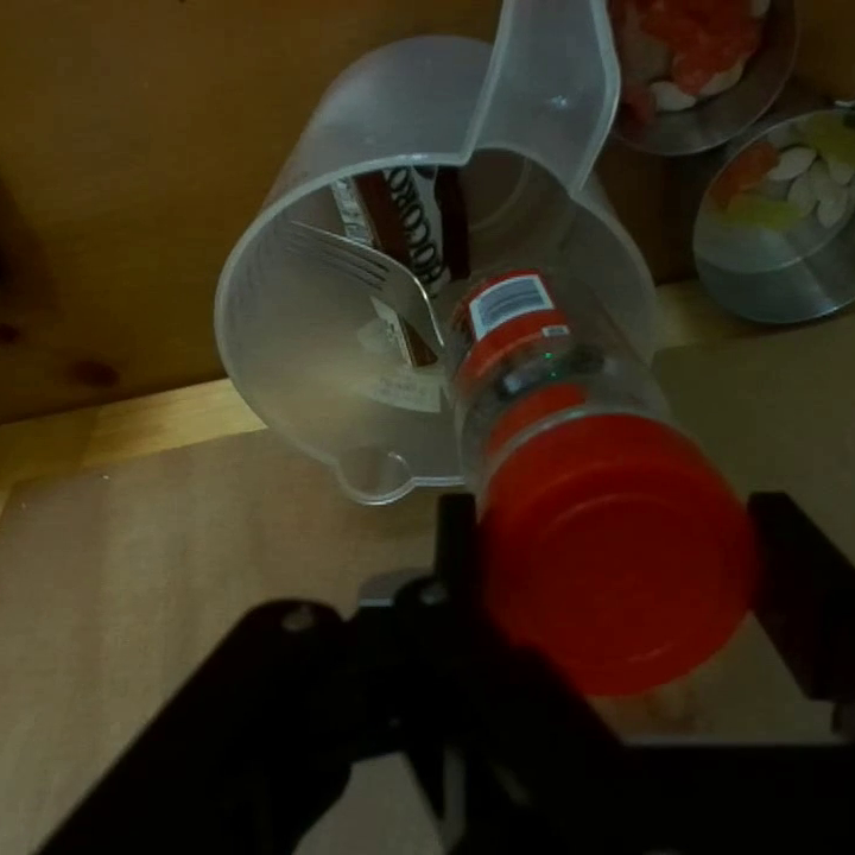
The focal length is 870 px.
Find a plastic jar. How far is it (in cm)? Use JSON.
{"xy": [619, 559], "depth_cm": 14.9}
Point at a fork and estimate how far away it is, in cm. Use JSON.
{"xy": [317, 245], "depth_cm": 31.8}
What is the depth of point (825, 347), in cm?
35.7
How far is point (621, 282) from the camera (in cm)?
28.2
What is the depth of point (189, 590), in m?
0.358
